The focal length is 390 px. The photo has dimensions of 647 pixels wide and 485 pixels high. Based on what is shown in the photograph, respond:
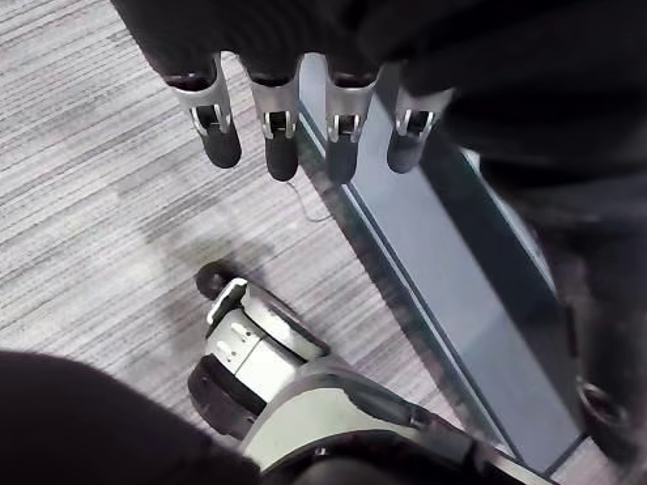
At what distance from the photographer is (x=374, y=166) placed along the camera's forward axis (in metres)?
0.539

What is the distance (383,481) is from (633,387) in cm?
6.1

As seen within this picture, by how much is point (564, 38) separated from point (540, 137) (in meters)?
0.015

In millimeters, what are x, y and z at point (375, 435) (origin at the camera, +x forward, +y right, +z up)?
(160, 22, -80)

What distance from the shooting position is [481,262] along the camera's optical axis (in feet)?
1.818

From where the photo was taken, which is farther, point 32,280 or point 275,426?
point 32,280

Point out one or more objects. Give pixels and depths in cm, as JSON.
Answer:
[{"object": "grey striped floor", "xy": [29, 139], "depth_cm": 57.4}]

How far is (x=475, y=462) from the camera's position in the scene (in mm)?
142

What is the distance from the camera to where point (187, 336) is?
58.8 cm

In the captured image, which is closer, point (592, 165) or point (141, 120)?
point (592, 165)

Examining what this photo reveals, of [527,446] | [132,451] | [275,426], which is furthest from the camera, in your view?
[527,446]

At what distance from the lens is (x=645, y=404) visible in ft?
0.294

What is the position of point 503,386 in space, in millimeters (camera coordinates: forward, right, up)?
(536, 249, -198)

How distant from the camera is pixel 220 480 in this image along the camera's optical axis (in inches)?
2.43

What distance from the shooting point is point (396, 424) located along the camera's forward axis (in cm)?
17.0

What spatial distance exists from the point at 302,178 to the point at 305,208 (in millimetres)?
50

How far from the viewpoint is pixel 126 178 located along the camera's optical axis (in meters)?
0.598

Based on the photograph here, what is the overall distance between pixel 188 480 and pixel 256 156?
62.1 cm
